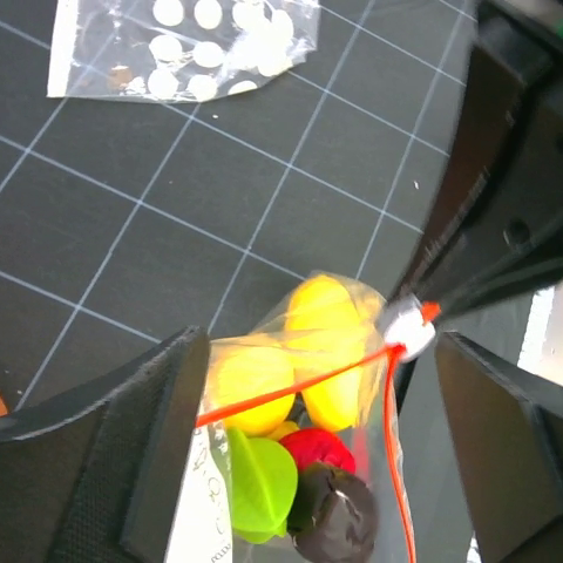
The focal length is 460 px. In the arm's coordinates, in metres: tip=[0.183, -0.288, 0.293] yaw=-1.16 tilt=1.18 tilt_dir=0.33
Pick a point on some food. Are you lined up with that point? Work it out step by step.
Food: pixel (334, 519)
Going straight down, the gripper lands at: (258, 394)
Offset right in the picture ≈ 0.036 m
Offset up in the picture ≈ -0.078 m
Picture right, in the arm's axes = (cos(yaw), sin(yaw)) = (cos(-1.16), sin(-1.16)) = (0.399, -0.917)
Picture up, in the arm's axes = (-sin(yaw), cos(yaw)) = (0.917, 0.399)
Move = offset right · picture right + offset up · picture up = 0.036 · (0.399, -0.917) + (-0.078) · (0.917, 0.399) = (-0.057, -0.064) m
Target = tip + move = (0.183, -0.288) + (-0.057, -0.064) = (0.126, -0.352) m
Distance to move = √((-0.057)² + (-0.064)²) = 0.086 m
Lined up (within 0.02 m)? 0.086 ≥ 0.02, so no
